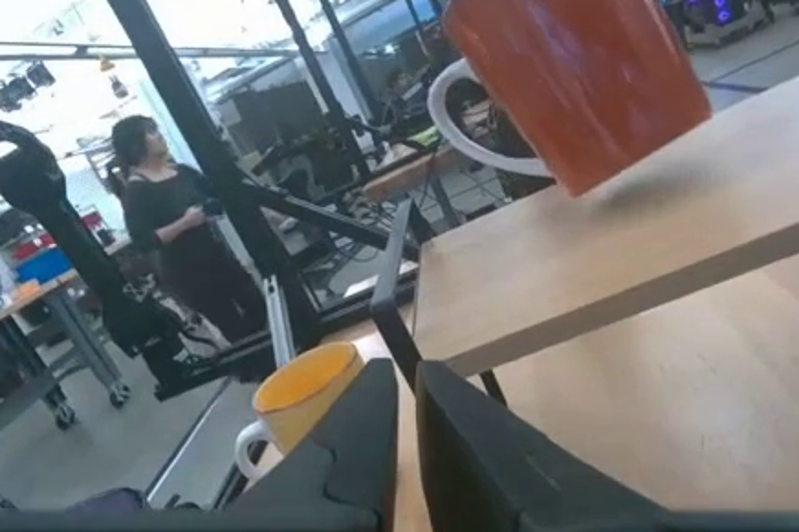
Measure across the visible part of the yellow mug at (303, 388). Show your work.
True size ≈ 12.2 cm
Endpoints: (235, 457), (349, 343)
Size in pixels = √((349 − 235)² + (457 − 343)²) = 161 px
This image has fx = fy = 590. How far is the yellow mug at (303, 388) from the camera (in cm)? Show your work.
Depth = focal length × true size / size in pixels = 590 × 12.2 / 161 = 44.7 cm
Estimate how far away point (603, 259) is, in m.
0.26
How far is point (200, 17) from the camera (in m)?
3.74
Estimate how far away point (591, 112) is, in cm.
28.3
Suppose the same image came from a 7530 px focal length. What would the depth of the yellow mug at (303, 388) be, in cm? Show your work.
Depth = focal length × true size / size in pixels = 7530 × 12.2 / 161 = 570.6 cm
